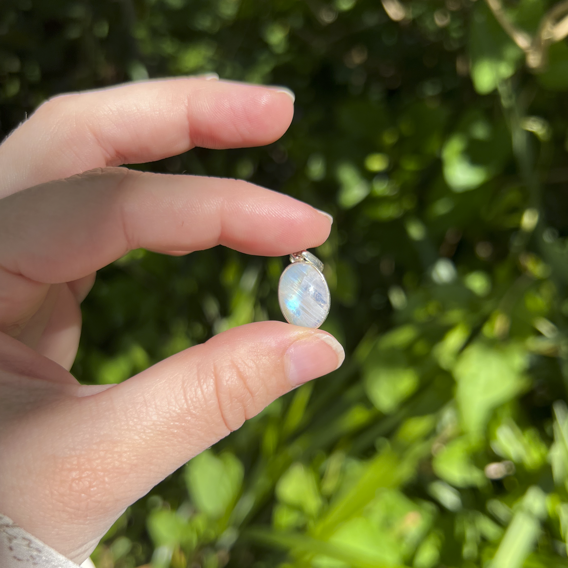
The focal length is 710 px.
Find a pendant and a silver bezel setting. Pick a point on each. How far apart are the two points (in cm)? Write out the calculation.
Pendant: at (304, 291), depth ≈ 15.3 cm
Silver bezel setting: at (316, 265), depth ≈ 16.2 cm
Gap across the image ≈ 0.7 cm
Depth gap = 16.2 - 15.3 = 0.9 cm
Distance = √(gap across the image² + depth gap²) = √(0.7² + 0.9²) = 1.1 cm
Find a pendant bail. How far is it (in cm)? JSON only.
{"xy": [307, 259], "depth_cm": 16.2}
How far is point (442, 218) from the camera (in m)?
0.173
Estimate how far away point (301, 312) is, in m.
0.153
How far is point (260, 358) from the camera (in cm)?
13.5
